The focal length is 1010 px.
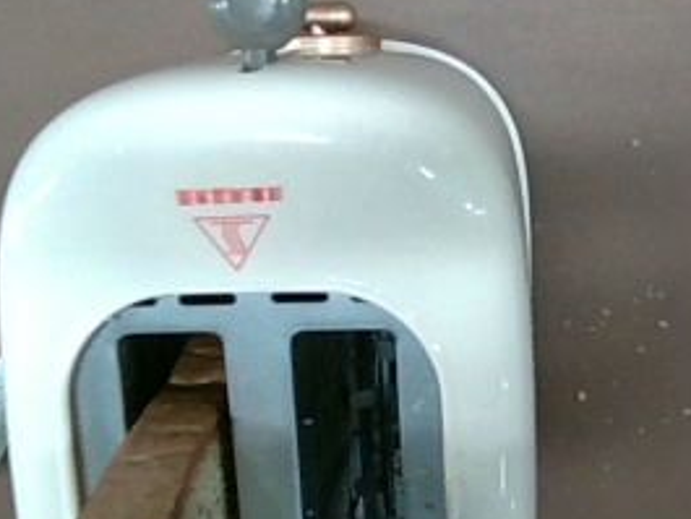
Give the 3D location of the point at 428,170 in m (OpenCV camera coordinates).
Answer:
(0.020, -0.021, 0.234)

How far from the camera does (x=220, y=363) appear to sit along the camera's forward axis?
0.283 meters

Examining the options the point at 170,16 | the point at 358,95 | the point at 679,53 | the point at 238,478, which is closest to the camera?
the point at 358,95

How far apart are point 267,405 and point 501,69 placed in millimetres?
183

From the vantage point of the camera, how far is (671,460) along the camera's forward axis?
40.7cm

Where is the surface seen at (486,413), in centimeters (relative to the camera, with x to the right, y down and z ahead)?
(3.4, 3.7, 24.4)

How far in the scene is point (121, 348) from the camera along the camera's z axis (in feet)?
0.841

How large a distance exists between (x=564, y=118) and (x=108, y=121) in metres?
0.197

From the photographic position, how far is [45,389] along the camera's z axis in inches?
10.10

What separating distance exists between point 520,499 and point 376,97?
0.106 meters

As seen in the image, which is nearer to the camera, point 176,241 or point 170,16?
point 176,241

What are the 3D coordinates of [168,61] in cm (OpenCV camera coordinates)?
(-6.6, -7.6, 39.8)

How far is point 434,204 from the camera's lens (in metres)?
0.234

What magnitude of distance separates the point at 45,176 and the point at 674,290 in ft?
0.814

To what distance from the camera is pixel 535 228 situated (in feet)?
1.289

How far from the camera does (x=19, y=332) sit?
0.837ft

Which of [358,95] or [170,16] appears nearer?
[358,95]

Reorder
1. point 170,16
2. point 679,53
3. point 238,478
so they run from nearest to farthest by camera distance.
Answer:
point 238,478 → point 679,53 → point 170,16

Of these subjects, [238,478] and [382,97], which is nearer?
[382,97]

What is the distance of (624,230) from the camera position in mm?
388

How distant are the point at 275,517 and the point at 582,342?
18.2 cm

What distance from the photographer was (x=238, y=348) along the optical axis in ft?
0.825

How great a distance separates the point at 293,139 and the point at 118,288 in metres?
0.054
